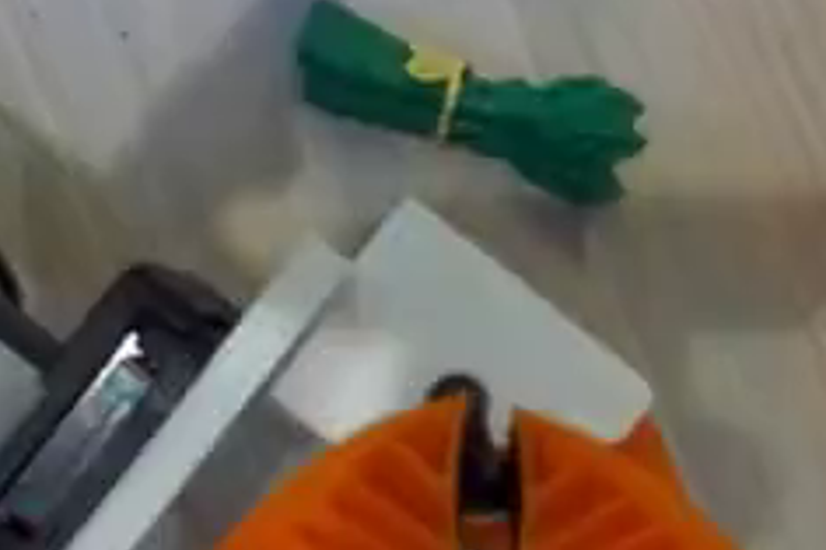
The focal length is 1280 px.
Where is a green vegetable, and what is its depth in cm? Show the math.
Pixel: (474, 92)
Endpoints: (294, 33), (633, 157)
Size in the image = √((633 − 294)² + (157 − 33)²) = 361 px
True size ≈ 10.1 cm
Depth = focal length × true size / size in the image = 1280 × 10.1 / 361 = 35.8 cm
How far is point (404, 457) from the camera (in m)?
0.160
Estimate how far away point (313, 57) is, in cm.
35.6
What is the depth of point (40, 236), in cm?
38.8
